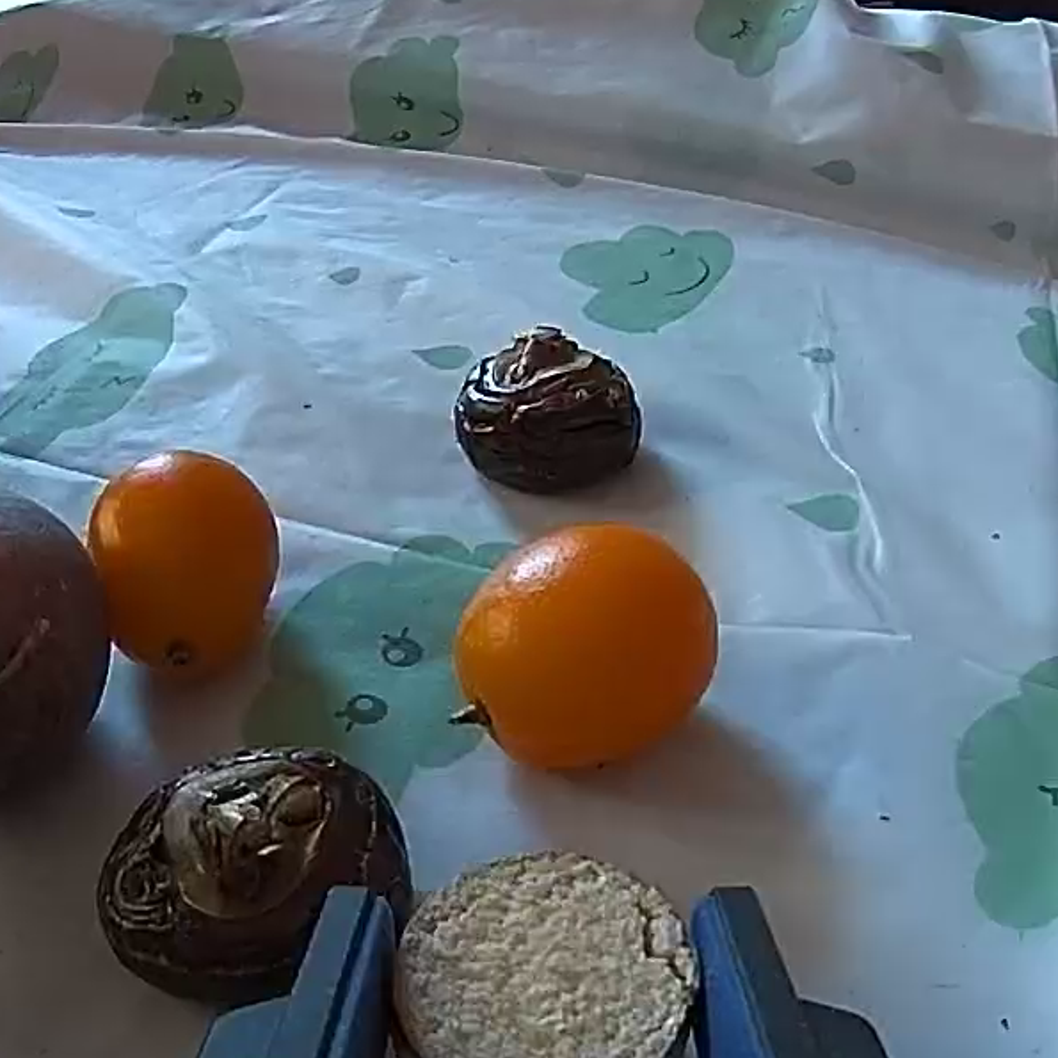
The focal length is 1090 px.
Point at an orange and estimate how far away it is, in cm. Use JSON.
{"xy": [584, 651], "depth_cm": 15.1}
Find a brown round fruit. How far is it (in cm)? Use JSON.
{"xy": [0, 555], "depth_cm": 14.2}
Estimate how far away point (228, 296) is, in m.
0.27
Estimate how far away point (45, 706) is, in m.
0.14
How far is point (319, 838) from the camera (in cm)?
13.4
